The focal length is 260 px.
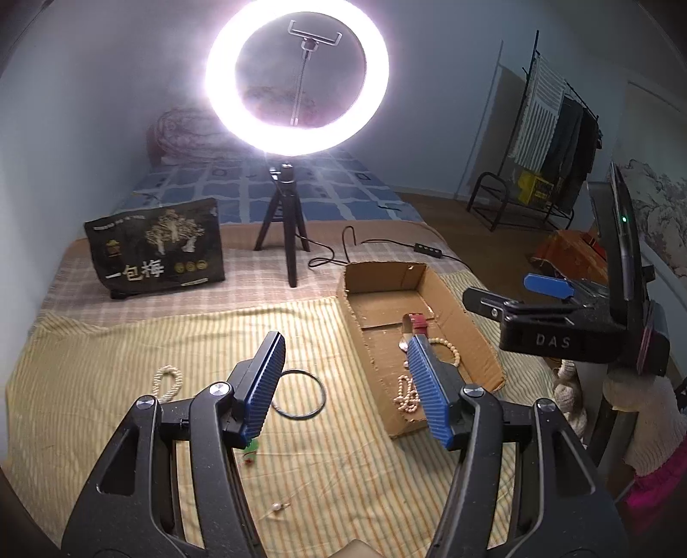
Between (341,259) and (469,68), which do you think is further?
(469,68)

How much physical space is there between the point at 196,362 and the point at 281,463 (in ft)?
0.557

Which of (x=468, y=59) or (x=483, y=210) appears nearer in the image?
(x=468, y=59)

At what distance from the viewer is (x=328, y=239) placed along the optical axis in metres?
0.592

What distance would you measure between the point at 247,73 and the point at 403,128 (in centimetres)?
168.1

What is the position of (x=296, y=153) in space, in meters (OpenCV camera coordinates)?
(-0.072, -0.177, 0.367)

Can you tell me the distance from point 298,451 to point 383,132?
6.085 feet

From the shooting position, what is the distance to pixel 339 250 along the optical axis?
0.563 m

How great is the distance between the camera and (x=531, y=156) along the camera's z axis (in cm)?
156.3

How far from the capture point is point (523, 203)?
1.814 metres

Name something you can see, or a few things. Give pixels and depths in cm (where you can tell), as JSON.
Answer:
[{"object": "black clothes rack", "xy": [554, 128]}, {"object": "lit ring light", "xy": [297, 81]}, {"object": "small black tripod", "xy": [287, 221], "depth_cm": 42.6}]

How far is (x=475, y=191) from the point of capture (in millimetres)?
1878

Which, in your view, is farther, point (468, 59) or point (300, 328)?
point (468, 59)

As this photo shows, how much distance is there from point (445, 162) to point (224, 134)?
1.698 m

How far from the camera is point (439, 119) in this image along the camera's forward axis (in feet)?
5.451

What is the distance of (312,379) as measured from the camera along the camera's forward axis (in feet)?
1.045

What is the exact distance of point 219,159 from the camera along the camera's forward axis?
97.0 centimetres

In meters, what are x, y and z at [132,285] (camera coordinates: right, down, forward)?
(-0.349, 0.023, 0.335)
